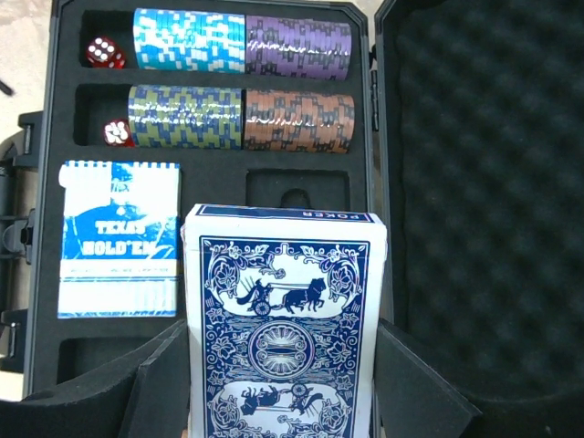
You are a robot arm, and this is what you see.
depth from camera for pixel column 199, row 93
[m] 0.240
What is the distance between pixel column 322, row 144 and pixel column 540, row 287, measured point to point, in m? 0.150
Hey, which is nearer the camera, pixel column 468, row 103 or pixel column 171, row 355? pixel column 171, row 355
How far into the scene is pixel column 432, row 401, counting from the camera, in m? 0.083
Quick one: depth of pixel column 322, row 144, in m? 0.254
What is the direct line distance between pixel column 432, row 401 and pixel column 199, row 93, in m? 0.212
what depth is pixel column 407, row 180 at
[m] 0.265
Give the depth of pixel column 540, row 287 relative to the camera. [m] 0.217
